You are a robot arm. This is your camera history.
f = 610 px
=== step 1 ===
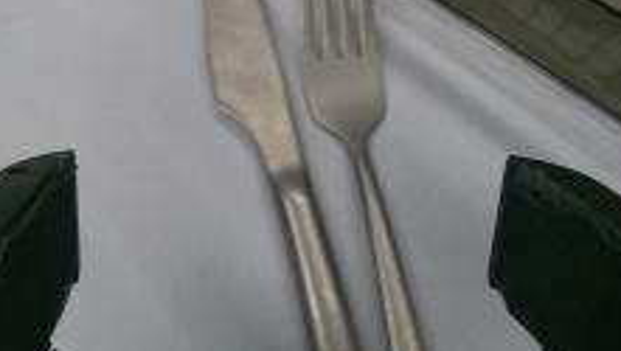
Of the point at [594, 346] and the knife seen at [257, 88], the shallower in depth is the point at [594, 346].
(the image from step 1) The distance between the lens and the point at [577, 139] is 18.2cm.
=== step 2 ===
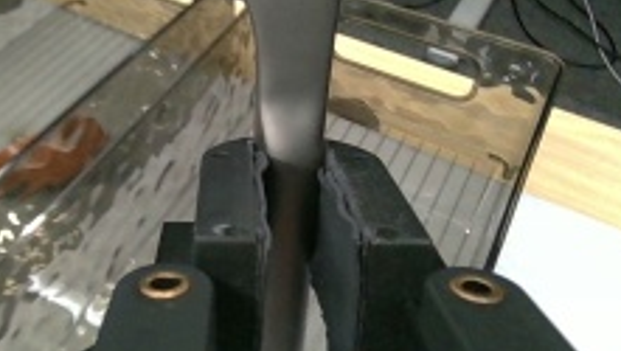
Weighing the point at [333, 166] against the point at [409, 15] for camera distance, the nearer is the point at [333, 166].
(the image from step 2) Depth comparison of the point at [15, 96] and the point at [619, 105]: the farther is the point at [619, 105].
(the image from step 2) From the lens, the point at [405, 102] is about 35.4cm away.
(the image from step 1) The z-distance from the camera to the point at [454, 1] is 19.3cm.
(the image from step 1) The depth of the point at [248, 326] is 14.8cm.
